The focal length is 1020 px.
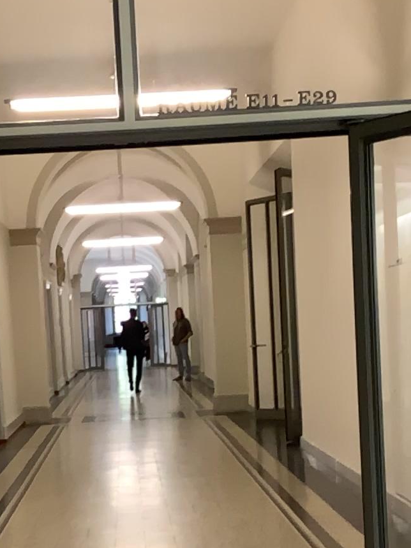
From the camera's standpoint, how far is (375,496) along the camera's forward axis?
378 cm

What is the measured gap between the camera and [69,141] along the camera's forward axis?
384 centimetres

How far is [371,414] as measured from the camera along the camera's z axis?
12.5 feet

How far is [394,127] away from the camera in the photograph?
3669mm
